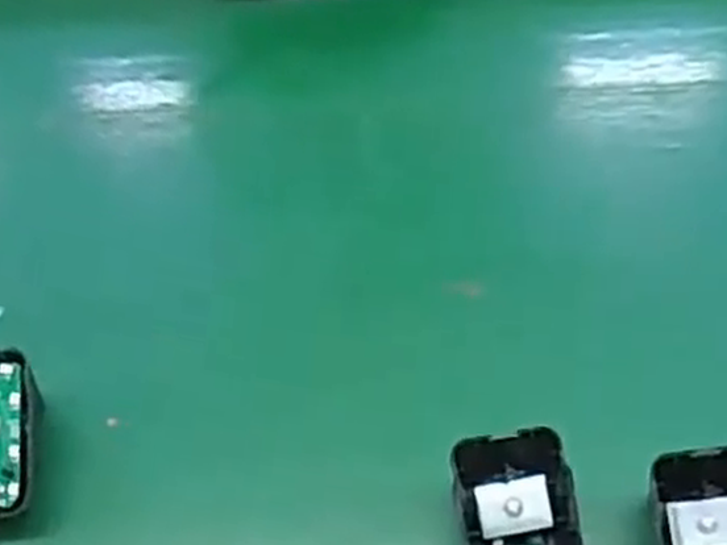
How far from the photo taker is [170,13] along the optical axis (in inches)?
24.27

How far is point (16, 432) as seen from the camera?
43.2 cm

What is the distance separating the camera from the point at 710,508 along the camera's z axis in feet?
1.298

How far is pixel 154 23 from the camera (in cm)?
61.4

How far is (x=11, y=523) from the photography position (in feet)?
1.425

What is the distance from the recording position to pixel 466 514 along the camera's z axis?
1.297ft

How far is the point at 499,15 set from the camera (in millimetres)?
591
